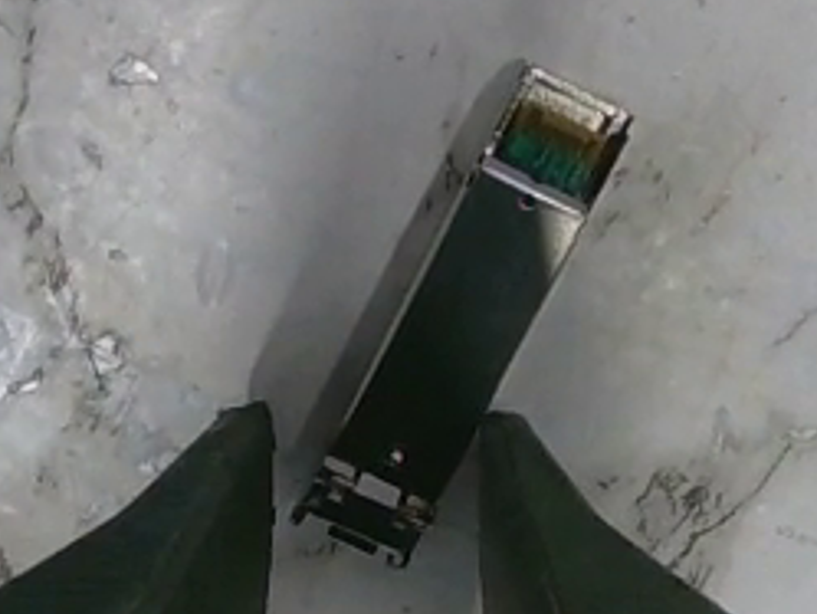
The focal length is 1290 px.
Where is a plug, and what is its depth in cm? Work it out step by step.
Location: (464, 297)
Opposite edges: (337, 537), (570, 84)
Apparent span = √((570 − 337)² + (537 − 84)²) = 509 px
Actual span ≈ 5.8 cm
Distance from the camera = focal length × actual span / apparent span = 1290 × 5.8 / 509 = 14.7 cm
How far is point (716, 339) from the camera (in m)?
0.149
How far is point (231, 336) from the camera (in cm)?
14.9
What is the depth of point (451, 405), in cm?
14.4
